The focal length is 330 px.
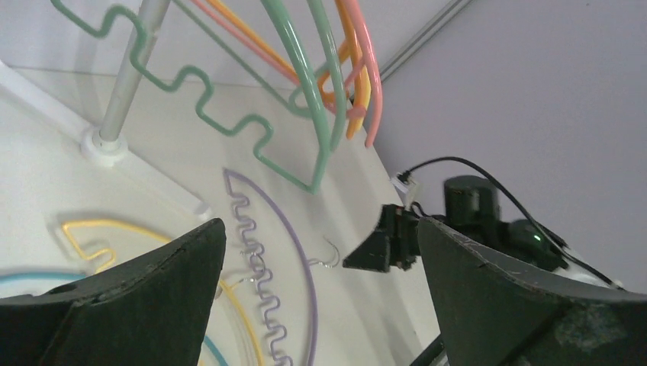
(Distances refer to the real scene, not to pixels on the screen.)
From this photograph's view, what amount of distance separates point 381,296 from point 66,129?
64.7cm

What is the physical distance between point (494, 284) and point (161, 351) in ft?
0.298

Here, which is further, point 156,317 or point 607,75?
point 607,75

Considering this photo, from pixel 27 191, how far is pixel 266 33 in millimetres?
462

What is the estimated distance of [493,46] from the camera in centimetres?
77.3

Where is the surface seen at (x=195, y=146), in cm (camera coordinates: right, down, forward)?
(-24.1, -7.0, 60.8)

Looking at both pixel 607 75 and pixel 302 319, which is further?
pixel 607 75

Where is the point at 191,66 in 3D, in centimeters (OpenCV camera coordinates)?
(-25.2, -22.1, 61.2)

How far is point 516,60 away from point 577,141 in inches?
8.75

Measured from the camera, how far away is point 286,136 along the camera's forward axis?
0.767 metres

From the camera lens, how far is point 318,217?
71.4 cm

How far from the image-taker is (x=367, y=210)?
0.823 m

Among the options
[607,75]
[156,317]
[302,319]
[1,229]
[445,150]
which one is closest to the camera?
[156,317]

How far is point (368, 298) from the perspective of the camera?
2.278ft

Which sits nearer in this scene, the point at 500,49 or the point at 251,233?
the point at 251,233

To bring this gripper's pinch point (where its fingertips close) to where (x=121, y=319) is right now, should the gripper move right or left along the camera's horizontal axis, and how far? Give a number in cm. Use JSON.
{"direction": "left", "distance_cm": 4.4}

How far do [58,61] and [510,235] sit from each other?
2.328ft

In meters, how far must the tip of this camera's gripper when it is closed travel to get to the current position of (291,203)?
0.540

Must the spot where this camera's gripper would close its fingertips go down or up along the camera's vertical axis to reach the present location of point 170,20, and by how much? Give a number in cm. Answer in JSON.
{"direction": "up", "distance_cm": 28.1}

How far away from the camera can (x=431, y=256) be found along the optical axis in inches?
5.10

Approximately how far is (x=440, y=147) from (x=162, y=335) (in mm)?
893

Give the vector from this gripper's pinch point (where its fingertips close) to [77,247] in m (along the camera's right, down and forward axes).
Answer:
(-0.323, 0.065, 0.276)

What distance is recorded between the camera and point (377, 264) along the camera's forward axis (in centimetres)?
49.2

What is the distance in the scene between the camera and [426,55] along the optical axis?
887mm

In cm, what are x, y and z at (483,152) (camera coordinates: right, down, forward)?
(39.7, -7.9, 82.0)

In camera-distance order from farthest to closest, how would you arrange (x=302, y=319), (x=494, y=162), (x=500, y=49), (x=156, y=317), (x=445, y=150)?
(x=445, y=150)
(x=494, y=162)
(x=500, y=49)
(x=302, y=319)
(x=156, y=317)

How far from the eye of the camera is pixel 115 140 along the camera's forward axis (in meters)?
0.481
